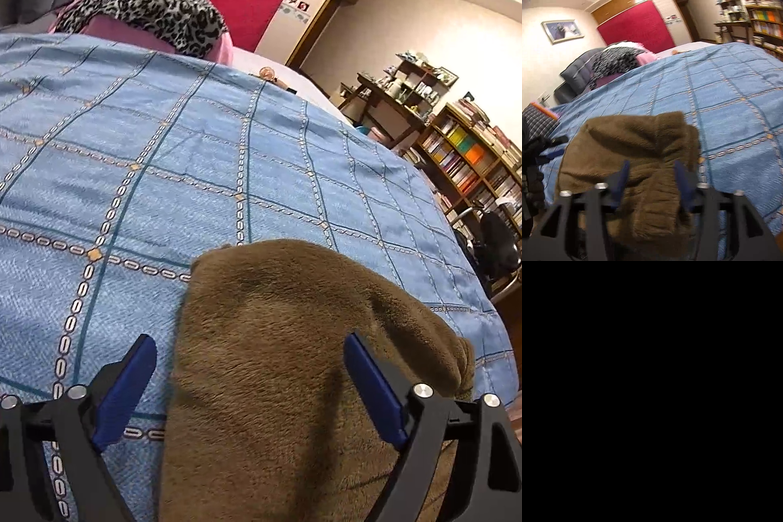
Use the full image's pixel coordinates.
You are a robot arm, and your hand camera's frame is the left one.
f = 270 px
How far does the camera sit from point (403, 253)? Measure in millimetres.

About 447 mm from the camera.

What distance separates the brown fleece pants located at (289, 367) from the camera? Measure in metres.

Maybe 0.125 m.

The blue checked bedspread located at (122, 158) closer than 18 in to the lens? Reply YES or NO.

YES.

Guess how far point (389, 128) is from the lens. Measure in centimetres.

Close to 265.0 cm.

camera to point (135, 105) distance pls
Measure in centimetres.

It's about 33.9 cm away.

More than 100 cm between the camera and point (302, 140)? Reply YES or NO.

NO.

